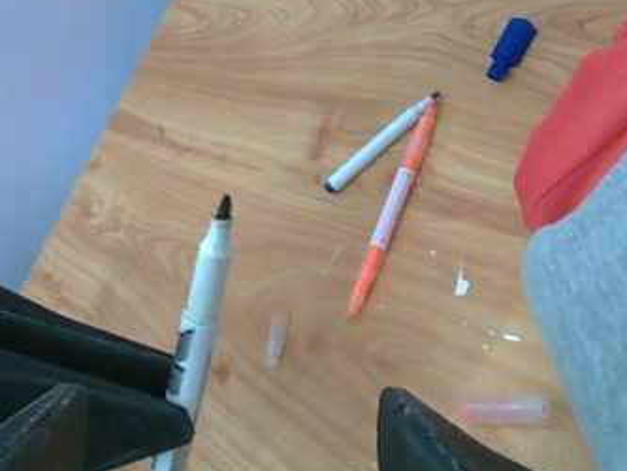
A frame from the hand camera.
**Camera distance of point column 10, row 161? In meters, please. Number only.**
0.747

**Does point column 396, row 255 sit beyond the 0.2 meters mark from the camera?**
yes

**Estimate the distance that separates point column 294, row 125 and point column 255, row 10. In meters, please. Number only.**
0.157

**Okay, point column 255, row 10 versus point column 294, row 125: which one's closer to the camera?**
point column 294, row 125

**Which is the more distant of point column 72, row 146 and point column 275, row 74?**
point column 72, row 146

